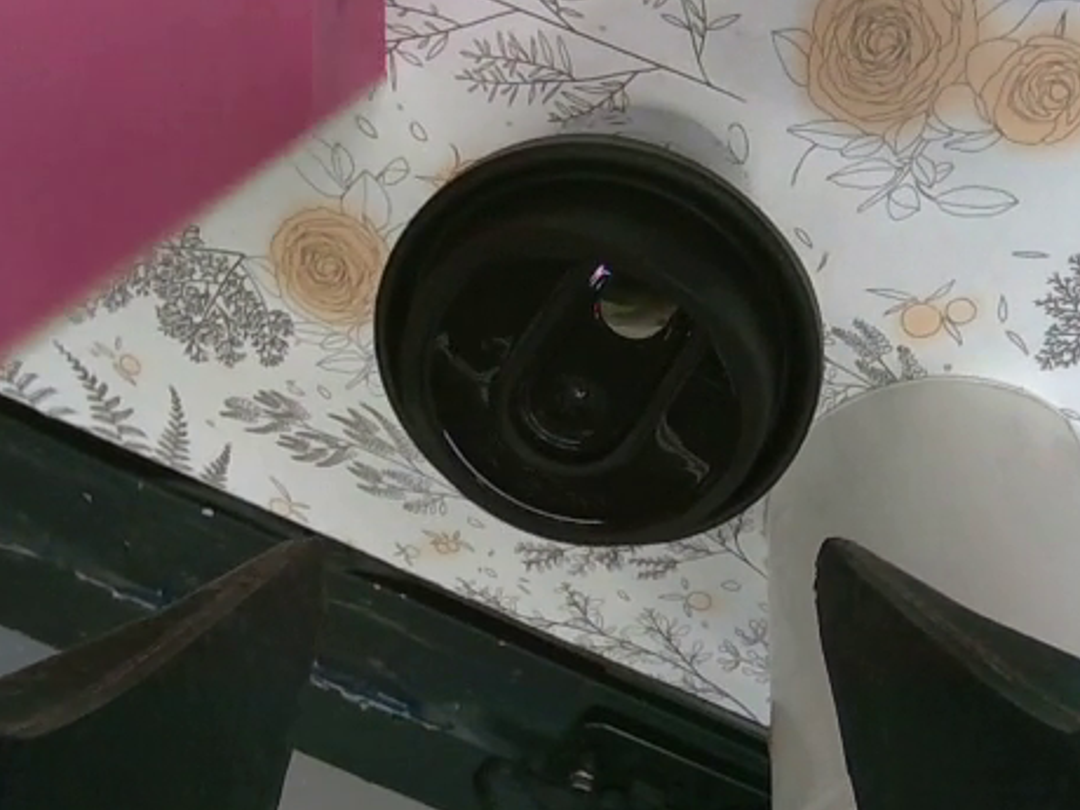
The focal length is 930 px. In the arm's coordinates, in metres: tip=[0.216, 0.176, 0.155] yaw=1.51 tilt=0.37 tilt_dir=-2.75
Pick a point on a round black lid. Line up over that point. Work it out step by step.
Round black lid: at (599, 322)
Spot straight below the gripper: (601, 444)
Offset right in the image ≈ -0.001 m
Offset up in the image ≈ 0.025 m
Image right, in the arm's axes = (cos(yaw), sin(yaw)) = (cos(1.51), sin(1.51)) = (0.061, 0.998)
Image up, in the arm's axes = (-sin(yaw), cos(yaw)) = (-0.998, 0.061)
Move = offset right × image right + offset up × image up = -0.001 × (0.061, 0.998) + 0.025 × (-0.998, 0.061) = (-0.025, 0.001) m
Goal = tip + move = (0.216, 0.176) + (-0.025, 0.001) = (0.191, 0.177) m
Distance to move = √((-0.025)² + 0.001²) = 0.025 m
Lined up before moving (within 0.02 m)? 0.025 ≥ 0.02, so no
